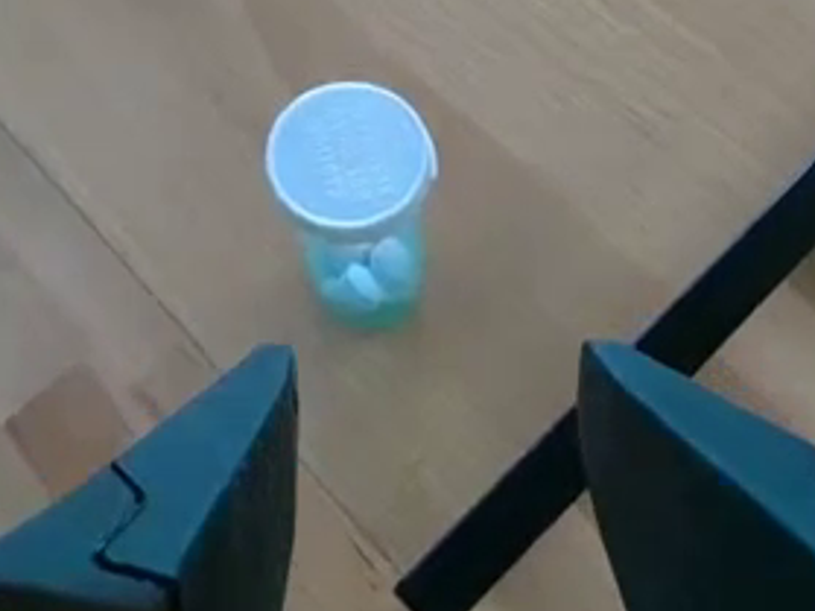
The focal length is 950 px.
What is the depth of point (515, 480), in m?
0.16
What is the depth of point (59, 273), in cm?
37.4
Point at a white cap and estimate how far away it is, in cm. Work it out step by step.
Location: (349, 141)
Edges: (267, 157), (433, 157)
Size in pixels = 433 - 267 = 166 px
Actual size: about 2.7 cm
Distance from the camera = focal length * actual size / size in pixels = 950 * 2.7 / 166 = 15.5 cm
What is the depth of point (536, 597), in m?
0.32
